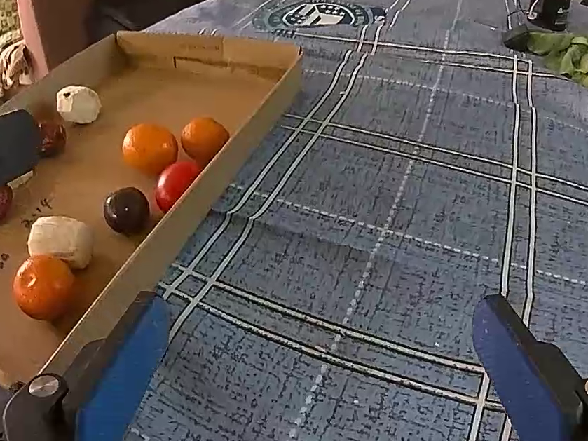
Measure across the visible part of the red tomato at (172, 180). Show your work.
Physical size ≈ 2.9 cm
Opposite edges: (156, 200), (191, 160)
Apparent size = √((191 - 156)² + (200 - 160)²) = 53 px
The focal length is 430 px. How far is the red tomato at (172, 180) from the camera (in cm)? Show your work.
Distance from the camera = focal length × physical size / apparent size = 430 × 2.9 / 53 = 23.5 cm
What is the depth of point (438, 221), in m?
0.24
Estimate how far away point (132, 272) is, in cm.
16.9
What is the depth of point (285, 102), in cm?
31.1
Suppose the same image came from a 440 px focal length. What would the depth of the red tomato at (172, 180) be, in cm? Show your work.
Distance from the camera = focal length × physical size / apparent size = 440 × 2.9 / 53 = 24.1 cm
